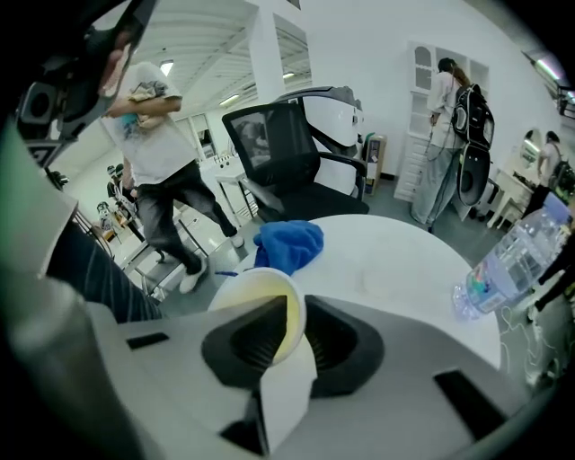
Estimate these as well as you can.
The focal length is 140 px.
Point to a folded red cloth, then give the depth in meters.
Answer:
I'd need a view that shows the folded red cloth, and this one doesn't.
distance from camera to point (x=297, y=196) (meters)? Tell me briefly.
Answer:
The camera depth at point (x=297, y=196) is 0.811 m.
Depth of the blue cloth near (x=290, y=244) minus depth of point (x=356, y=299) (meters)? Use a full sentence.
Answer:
The blue cloth near (x=290, y=244) is more remote from the camera than point (x=356, y=299) by 0.053 m.
